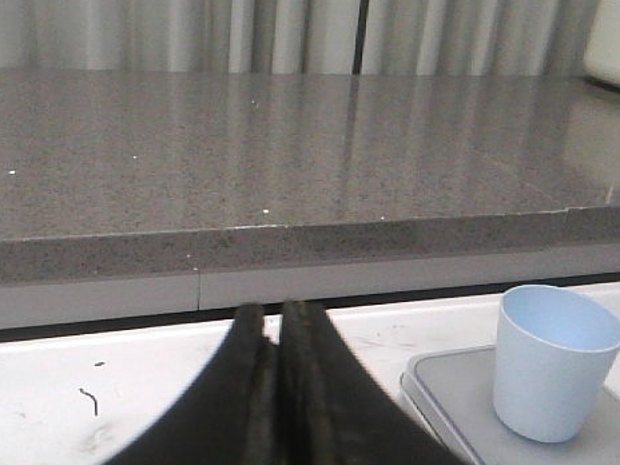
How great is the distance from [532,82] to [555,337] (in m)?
0.935

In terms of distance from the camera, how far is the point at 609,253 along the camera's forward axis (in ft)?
2.429

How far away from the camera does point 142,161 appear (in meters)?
0.703

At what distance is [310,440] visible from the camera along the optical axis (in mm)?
81

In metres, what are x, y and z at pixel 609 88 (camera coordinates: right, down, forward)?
(0.569, -0.274, 1.266)

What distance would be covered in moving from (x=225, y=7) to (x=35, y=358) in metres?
0.777

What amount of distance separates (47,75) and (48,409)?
69.6cm

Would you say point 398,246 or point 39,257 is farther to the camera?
point 398,246

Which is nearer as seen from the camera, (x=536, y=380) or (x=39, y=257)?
(x=536, y=380)

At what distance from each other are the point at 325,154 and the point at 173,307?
0.279 metres

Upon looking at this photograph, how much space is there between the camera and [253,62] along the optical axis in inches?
46.92

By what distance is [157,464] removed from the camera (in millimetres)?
69

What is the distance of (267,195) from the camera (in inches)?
25.30

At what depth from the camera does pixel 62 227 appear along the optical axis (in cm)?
54.3

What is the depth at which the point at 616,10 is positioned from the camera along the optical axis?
123.4cm

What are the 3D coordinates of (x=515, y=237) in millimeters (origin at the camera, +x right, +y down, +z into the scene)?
(205, 4, 669)

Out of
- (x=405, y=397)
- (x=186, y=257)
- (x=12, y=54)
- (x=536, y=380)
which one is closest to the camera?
(x=536, y=380)
